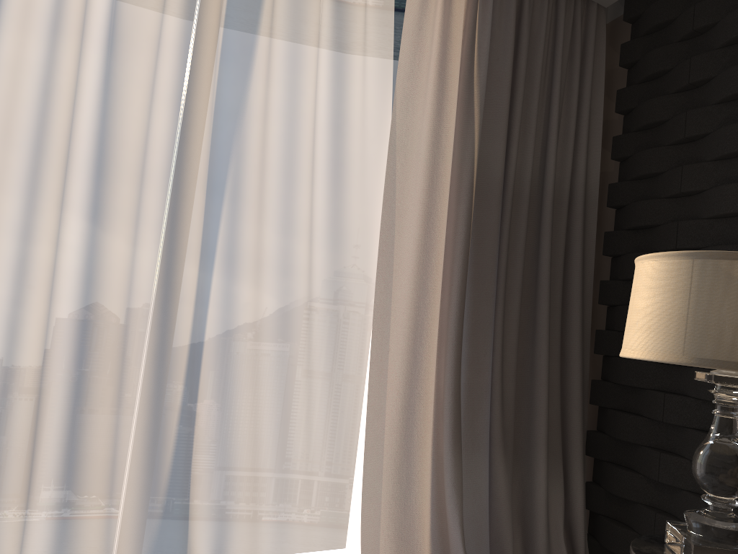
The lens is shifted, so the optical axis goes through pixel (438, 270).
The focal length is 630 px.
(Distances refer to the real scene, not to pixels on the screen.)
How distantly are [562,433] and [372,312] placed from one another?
0.94 meters

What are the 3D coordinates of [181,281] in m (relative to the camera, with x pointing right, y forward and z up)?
(-0.72, 1.79, -0.03)

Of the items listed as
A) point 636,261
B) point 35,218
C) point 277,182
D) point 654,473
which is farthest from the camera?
point 654,473

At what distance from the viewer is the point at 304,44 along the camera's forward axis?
6.64 ft

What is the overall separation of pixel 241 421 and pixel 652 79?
1.97 metres

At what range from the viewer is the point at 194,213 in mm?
1804

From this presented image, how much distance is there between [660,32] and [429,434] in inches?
70.2

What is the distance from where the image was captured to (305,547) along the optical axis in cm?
203

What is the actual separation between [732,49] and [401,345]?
151 centimetres

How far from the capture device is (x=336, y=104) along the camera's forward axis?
2120 mm

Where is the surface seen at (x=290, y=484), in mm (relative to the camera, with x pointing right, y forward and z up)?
(-466, 1993, -671)

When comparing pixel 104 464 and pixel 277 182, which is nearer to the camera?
pixel 104 464

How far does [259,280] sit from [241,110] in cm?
52

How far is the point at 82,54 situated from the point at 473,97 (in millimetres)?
1254

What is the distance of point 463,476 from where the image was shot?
222cm

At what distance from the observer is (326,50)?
2.13 m

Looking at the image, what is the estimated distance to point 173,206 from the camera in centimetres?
182

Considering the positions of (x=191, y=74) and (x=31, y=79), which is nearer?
(x=31, y=79)

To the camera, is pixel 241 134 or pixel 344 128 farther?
pixel 344 128

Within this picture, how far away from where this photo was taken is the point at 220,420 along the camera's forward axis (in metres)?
1.90

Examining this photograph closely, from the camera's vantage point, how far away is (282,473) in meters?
1.99

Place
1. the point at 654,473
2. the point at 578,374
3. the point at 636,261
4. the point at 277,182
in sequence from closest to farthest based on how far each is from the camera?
the point at 636,261, the point at 277,182, the point at 654,473, the point at 578,374

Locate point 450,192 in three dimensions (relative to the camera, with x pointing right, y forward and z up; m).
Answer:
(0.04, 2.35, 0.29)
